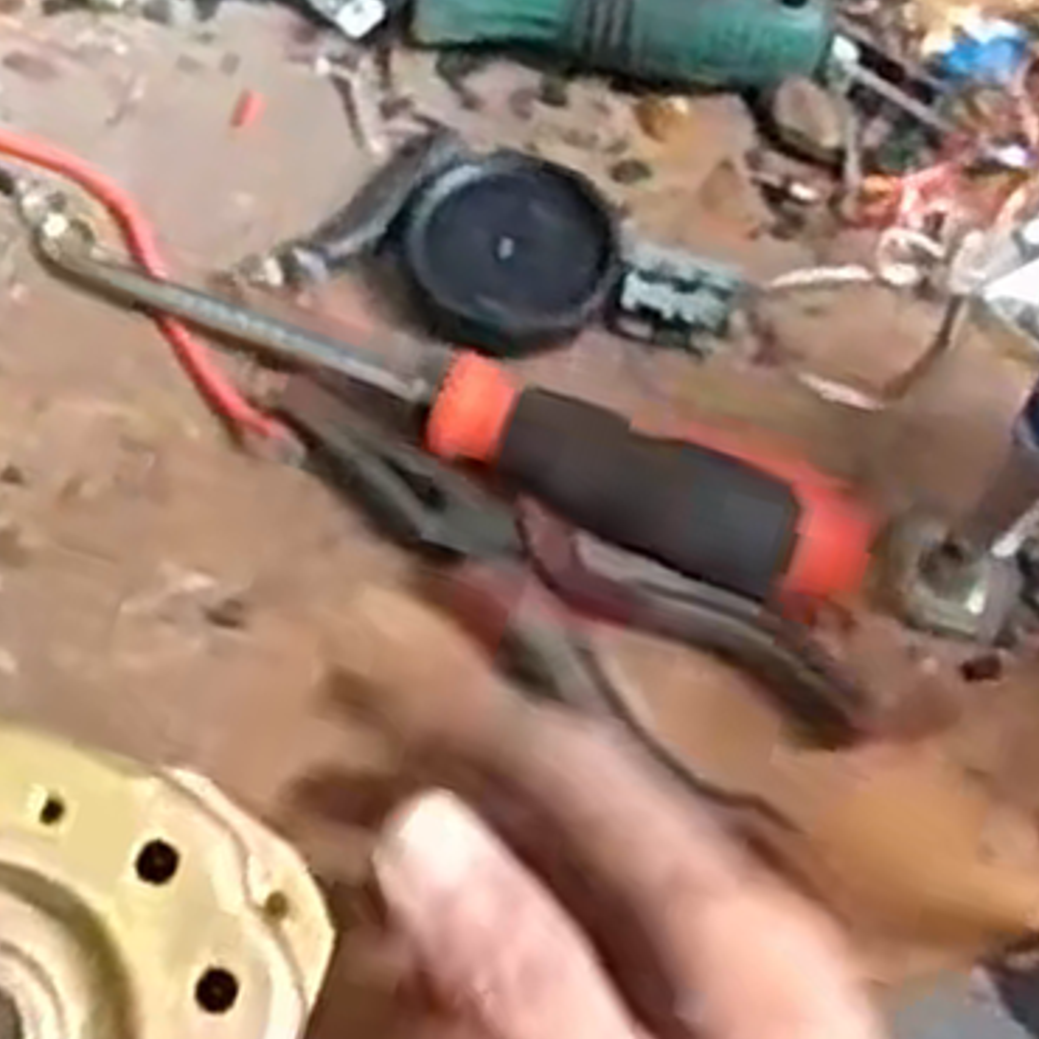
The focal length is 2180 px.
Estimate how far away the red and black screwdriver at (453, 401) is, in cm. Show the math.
Edges: (47, 266), (870, 558)
Actual span across the line of sight ≈ 20.6 cm
Apparent span = √((870 − 47)² + (558 − 266)²) = 873 px
Depth = focal length × actual span ÷ apparent span = 2180 × 20.6 ÷ 873 = 51.4 cm
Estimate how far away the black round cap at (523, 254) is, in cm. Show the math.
Edges: (398, 254), (622, 254)
Actual span across the line of sight ≈ 5.6 cm
Apparent span = 622 − 398 = 224 px
Depth = focal length × actual span ÷ apparent span = 2180 × 5.6 ÷ 224 = 54.5 cm
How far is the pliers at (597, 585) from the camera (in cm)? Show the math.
Edges: (290, 376), (828, 746)
Actual span across the line of sight ≈ 14.7 cm
Apparent span = √((828 − 290)² + (746 − 376)²) = 653 px
Depth = focal length × actual span ÷ apparent span = 2180 × 14.7 ÷ 653 = 49.1 cm
